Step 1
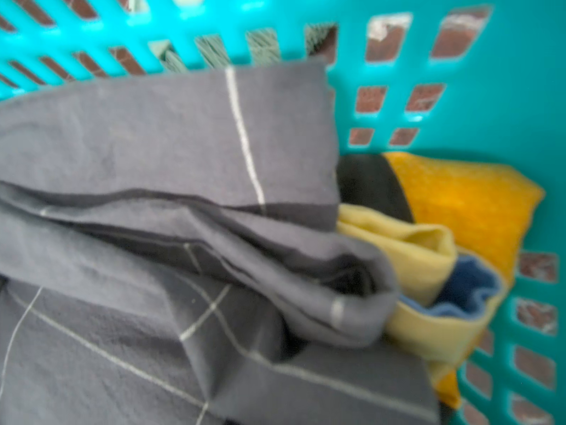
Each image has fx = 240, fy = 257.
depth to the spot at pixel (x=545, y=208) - 4 in
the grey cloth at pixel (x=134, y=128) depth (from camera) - 3 in
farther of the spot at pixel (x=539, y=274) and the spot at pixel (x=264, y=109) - The spot at pixel (x=539, y=274)
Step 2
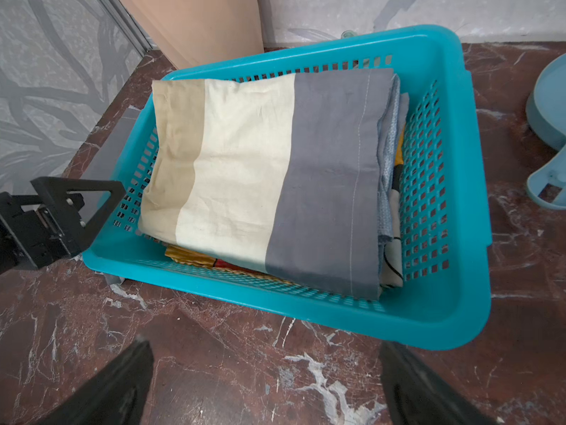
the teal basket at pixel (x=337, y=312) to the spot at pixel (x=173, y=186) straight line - 9 in
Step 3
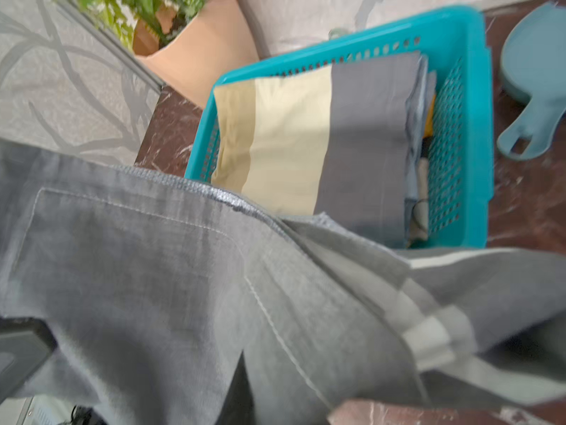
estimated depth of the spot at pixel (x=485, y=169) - 8 in
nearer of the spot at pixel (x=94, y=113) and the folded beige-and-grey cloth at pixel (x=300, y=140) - The folded beige-and-grey cloth at pixel (x=300, y=140)
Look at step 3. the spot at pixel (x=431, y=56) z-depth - 11 in
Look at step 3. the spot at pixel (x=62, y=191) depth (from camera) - 5 in
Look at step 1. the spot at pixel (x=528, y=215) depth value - 4 in
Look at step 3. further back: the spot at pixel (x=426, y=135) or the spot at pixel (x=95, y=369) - The spot at pixel (x=426, y=135)
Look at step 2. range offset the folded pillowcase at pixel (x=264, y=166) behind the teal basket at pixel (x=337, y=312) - 5 in
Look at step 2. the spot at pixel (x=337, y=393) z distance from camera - 9 in
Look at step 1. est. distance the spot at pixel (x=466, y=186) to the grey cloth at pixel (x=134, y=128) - 5 in
